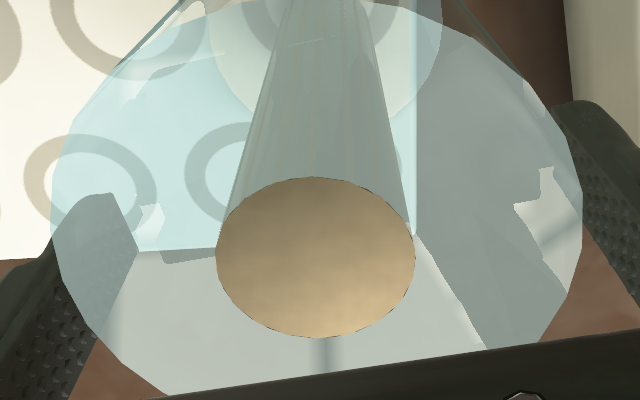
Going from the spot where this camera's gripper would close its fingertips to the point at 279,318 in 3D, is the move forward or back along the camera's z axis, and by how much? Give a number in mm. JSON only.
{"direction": "back", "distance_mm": 27}

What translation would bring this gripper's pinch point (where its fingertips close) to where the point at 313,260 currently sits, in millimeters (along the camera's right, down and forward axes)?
(-4, 16, -35)

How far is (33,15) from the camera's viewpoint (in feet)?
0.862

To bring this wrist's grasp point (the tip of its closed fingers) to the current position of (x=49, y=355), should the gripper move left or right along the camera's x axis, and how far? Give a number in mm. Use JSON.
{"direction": "left", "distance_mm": 55}

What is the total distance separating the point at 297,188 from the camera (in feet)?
0.359

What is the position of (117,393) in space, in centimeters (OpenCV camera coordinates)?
(-13.7, 13.1, 40.0)

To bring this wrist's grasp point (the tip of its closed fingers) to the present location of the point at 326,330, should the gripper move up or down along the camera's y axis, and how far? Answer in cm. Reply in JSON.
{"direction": "down", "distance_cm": 3.2}

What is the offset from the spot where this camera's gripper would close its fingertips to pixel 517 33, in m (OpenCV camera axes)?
(0.088, -0.072, 0.118)

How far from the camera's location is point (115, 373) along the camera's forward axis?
1.280ft

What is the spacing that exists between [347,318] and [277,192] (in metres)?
0.034

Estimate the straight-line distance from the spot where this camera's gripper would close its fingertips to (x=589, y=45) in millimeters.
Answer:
147

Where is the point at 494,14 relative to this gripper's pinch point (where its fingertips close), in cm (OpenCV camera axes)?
(7.6, -7.9, 11.4)

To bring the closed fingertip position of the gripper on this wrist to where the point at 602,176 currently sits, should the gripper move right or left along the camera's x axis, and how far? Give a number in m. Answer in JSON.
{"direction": "right", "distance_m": 0.052}

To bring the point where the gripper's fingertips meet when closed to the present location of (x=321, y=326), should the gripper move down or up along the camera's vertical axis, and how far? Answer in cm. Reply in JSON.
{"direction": "down", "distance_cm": 3.1}

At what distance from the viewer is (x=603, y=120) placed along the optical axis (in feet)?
0.418

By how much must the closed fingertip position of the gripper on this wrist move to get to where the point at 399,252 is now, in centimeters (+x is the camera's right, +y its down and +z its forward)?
(1.3, 1.4, -3.6)

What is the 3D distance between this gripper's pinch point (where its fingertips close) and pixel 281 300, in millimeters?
40

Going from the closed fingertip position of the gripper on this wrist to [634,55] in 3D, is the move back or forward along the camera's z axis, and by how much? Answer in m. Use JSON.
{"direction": "forward", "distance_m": 0.044}

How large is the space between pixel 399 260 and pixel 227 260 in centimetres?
3.4

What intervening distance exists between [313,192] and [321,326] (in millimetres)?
33
